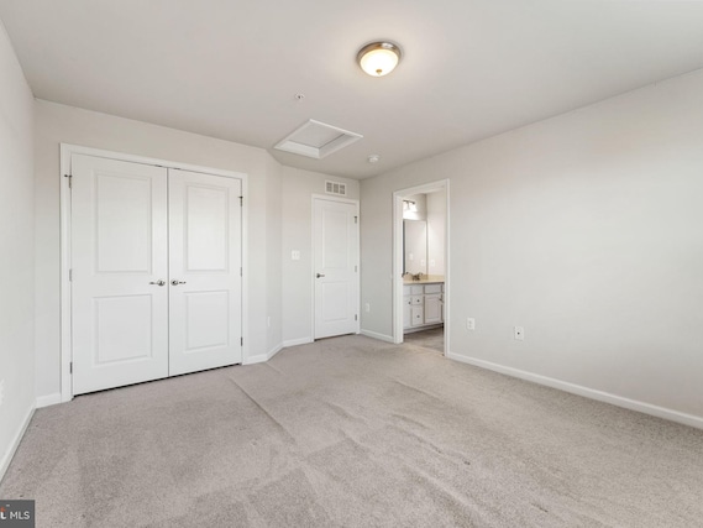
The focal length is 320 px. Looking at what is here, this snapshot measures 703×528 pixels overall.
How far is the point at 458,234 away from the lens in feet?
12.2

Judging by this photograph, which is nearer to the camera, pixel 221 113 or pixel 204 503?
pixel 204 503

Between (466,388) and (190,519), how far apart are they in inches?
91.0

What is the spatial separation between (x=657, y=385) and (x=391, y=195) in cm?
331

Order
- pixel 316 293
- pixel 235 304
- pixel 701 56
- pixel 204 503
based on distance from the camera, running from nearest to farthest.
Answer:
pixel 204 503
pixel 701 56
pixel 235 304
pixel 316 293

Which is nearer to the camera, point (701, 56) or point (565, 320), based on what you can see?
point (701, 56)

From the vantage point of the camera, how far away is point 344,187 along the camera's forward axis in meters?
4.90

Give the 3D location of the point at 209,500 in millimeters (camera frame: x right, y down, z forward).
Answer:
(-684, 1133, 1515)

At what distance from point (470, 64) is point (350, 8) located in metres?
0.95

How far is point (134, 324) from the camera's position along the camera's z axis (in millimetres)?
2914

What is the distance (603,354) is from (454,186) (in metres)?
2.16

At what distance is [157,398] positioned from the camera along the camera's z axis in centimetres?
265

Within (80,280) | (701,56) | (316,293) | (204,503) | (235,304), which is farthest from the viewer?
(316,293)

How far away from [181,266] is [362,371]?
84.1 inches

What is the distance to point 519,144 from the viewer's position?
318cm

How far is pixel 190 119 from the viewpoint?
9.52ft

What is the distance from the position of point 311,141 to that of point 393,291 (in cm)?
224

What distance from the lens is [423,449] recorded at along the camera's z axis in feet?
6.39

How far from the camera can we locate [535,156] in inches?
121

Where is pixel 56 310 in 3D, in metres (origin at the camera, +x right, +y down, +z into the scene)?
(-2.43, 0.39, 2.57)

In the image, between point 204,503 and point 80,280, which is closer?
point 204,503

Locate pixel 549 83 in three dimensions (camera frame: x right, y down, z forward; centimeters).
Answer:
(147, -134, 241)

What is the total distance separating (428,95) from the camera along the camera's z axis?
2.55 meters
